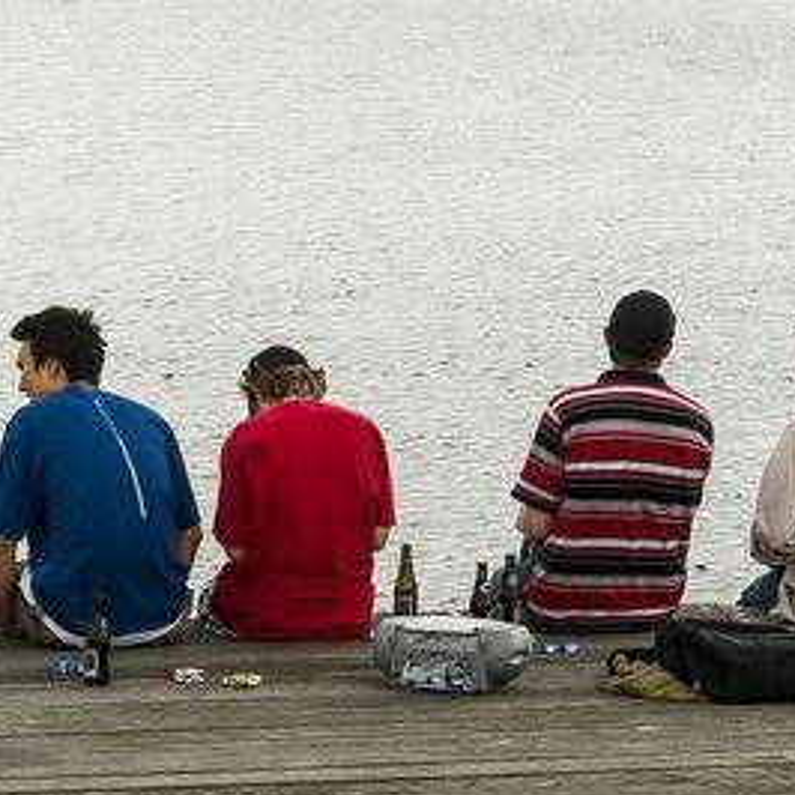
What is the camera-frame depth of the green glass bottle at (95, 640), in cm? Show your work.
Edge pixels: (97, 595), (97, 685)
Real size parallel to the image plane ≈ 24.6 cm
Size in the image = 685 − 595 = 90 px
Focal length ≈ 3540 px
Depth = focal length × real size ÷ size in the image = 3540 × 24.6 ÷ 90 = 967.6 cm
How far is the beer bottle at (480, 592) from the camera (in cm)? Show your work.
Edge pixels: (479, 560), (479, 617)
Real size parallel to the image plane ≈ 17.2 cm
Size in the image = 617 − 560 = 57 px
Depth = focal length × real size ÷ size in the image = 3540 × 17.2 ÷ 57 = 1068.2 cm
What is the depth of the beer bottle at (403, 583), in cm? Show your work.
Edge pixels: (407, 543), (404, 615)
Real size parallel to the image plane ≈ 22.4 cm
Size in the image = √((407 − 404)² + (615 − 543)²) = 72 px
Depth = focal length × real size ÷ size in the image = 3540 × 22.4 ÷ 72 = 1101.3 cm
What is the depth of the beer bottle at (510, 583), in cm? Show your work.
Edge pixels: (511, 554), (508, 621)
Real size parallel to the image plane ≈ 20.1 cm
Size in the image = √((511 − 508)² + (621 − 554)²) = 67 px
Depth = focal length × real size ÷ size in the image = 3540 × 20.1 ÷ 67 = 1062.0 cm
